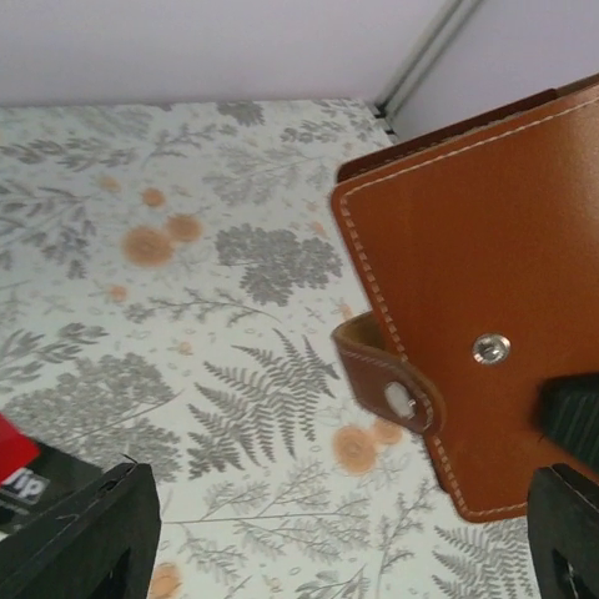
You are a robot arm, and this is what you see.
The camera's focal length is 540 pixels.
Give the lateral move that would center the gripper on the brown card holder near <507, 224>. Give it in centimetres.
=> 3.7 centimetres to the right.
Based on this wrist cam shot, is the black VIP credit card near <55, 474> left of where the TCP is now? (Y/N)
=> Y.
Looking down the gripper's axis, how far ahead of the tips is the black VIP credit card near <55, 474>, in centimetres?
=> Around 18.0 centimetres.
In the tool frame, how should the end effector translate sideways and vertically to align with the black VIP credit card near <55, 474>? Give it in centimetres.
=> 17.7 centimetres to the left; 16.7 centimetres down.
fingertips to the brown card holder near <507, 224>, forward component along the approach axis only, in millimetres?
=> Around 48 millimetres.
